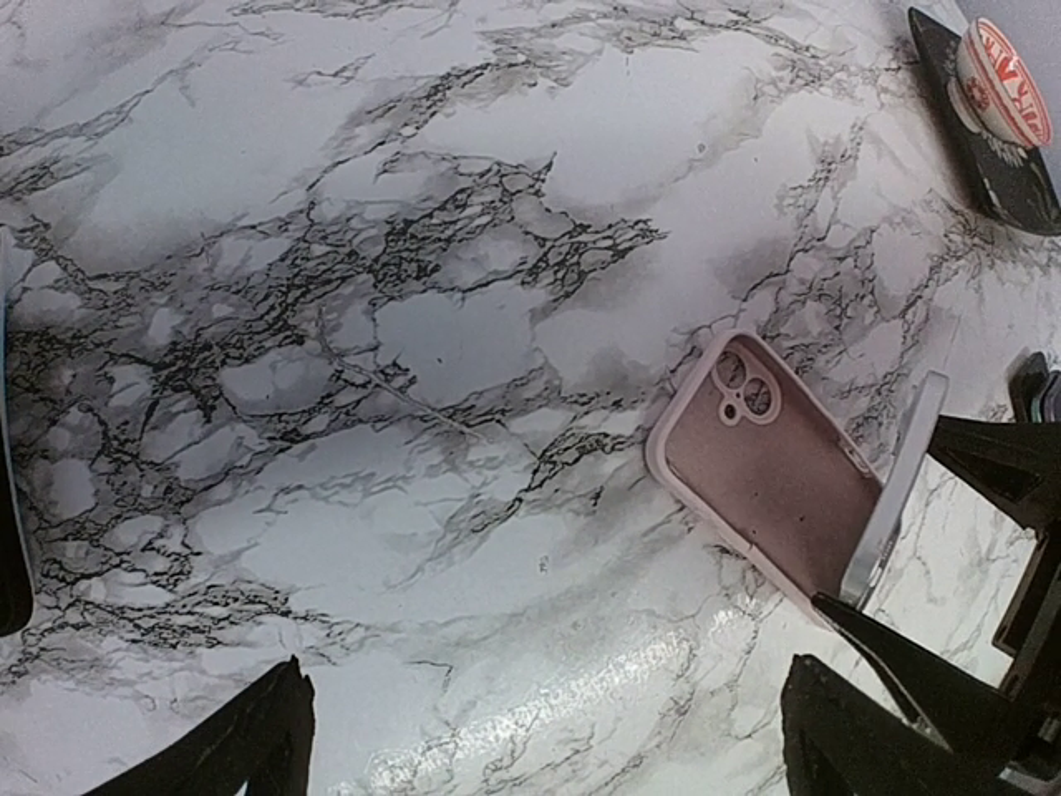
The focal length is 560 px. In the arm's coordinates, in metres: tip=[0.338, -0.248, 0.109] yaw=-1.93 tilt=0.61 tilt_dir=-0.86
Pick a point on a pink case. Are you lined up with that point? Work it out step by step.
Pink case: at (746, 446)
Where the gripper would land if it went straight down: (454, 587)
Offset right in the image ≈ 0.125 m
Offset up in the image ≈ 0.048 m
Image right, in the arm's axes = (cos(yaw), sin(yaw)) = (cos(-1.93), sin(-1.93)) = (-0.352, -0.936)
Image up, in the arm's axes = (-sin(yaw), cos(yaw)) = (0.936, -0.352)
Move = offset right · image right + offset up · image up = 0.125 · (-0.352, -0.936) + 0.048 · (0.936, -0.352) = (0.001, -0.134) m
Goal = tip + move = (0.338, -0.248) + (0.001, -0.134) = (0.339, -0.382) m
Distance to move = √(0.001² + (-0.134)²) = 0.134 m
Lined up (within 0.02 m)? 0.134 ≥ 0.02, so no
